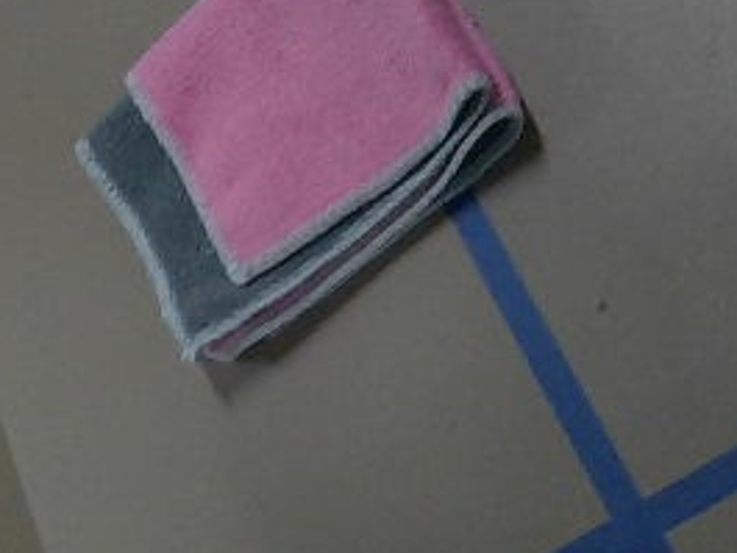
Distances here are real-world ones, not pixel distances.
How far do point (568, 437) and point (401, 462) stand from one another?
0.170ft

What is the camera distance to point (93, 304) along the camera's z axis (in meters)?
0.454

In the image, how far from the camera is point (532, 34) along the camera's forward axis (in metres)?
0.386

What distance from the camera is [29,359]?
1.525 ft

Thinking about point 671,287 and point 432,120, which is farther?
point 432,120

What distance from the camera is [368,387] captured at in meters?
0.384

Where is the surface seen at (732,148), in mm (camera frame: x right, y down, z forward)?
(94, -33, 345)

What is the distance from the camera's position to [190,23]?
17.64 inches

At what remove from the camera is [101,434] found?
17.20 inches

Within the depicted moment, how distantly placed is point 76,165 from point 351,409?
0.530 ft

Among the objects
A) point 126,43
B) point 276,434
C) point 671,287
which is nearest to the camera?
point 671,287

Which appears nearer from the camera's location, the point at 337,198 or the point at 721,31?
the point at 721,31

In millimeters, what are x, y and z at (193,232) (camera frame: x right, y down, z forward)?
(-59, -15, 431)

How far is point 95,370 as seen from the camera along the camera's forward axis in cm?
44.6

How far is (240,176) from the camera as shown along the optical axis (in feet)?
1.380

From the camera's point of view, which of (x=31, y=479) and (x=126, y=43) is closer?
(x=31, y=479)

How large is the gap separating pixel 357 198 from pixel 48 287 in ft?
0.453

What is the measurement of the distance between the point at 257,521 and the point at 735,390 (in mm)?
150

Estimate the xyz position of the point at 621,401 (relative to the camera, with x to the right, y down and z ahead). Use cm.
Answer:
(6.7, 3.3, 34.2)

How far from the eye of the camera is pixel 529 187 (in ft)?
1.223

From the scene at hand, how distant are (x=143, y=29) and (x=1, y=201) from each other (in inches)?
3.44

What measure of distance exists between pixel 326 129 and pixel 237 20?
5.8 cm

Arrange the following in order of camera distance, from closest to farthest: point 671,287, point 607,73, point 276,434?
point 671,287 → point 607,73 → point 276,434
